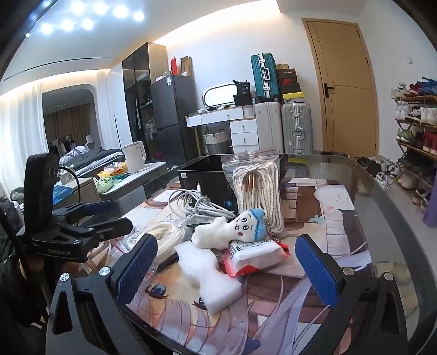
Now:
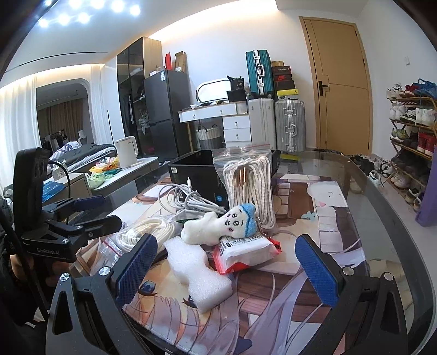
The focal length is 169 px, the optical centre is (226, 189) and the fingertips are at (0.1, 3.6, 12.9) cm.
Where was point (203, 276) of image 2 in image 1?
[213, 279]
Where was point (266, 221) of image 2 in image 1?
[275, 225]
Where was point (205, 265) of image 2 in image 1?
[215, 269]
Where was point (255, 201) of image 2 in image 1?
[263, 205]
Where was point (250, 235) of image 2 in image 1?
[259, 239]
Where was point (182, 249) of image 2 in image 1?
[192, 253]
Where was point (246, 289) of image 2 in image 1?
[255, 291]
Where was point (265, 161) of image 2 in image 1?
[273, 166]
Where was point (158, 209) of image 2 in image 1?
[168, 214]
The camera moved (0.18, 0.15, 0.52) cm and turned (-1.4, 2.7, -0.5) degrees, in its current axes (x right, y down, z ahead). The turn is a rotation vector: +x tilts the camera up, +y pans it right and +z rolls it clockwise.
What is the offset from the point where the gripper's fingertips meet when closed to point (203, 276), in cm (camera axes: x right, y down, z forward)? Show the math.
Same point in image 1: (213, 279)
Lens distortion: too large to triangulate
Depth: about 13.6 cm
Right of the camera: about -2.1 cm
Down from the camera: about 7.8 cm
From the fingertips = (right, down, depth) - fingertips = (-2.1, 7.8, 13.6) - (0.1, 3.6, 12.9) = (-2.2, 4.2, 0.7) cm
Between the fingers? no
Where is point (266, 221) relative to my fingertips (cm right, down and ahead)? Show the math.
Same point in image 1: (275, 225)
Lens distortion: small
With the camera's turn undone = (275, 225) rotated by (1.4, -2.7, 0.5) degrees = (266, 221)
Disparity in x = 266 - 266 = 0 px, too small to triangulate
Depth: about 19.8 cm
Right of the camera: about 4.9 cm
Down from the camera: about 3.8 cm
From the fingertips = (right, down, depth) - fingertips = (4.9, 3.8, 19.8) - (0.1, 3.6, 12.9) = (4.8, 0.2, 6.9) cm
Between the fingers? no
